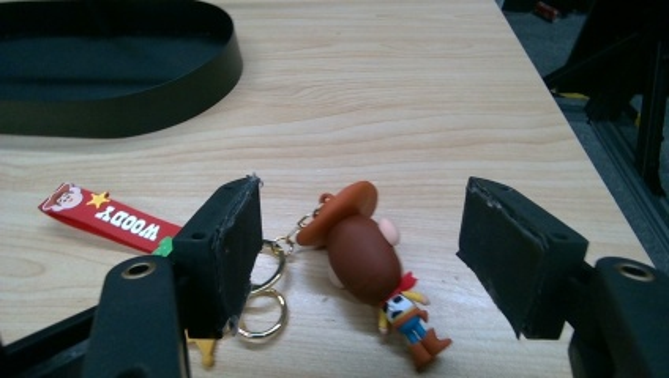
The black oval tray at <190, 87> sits 22.4 cm from the camera.
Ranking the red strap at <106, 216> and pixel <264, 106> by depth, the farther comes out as pixel <264, 106>.
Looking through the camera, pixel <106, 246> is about 16.8 cm away.
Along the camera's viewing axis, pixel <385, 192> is 18.3 cm out.
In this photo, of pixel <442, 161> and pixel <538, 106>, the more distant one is pixel <538, 106>.
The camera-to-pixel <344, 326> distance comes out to 13.8 cm.
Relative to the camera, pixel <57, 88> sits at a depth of 26.4 cm.
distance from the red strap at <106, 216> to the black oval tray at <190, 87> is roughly 10.0 cm
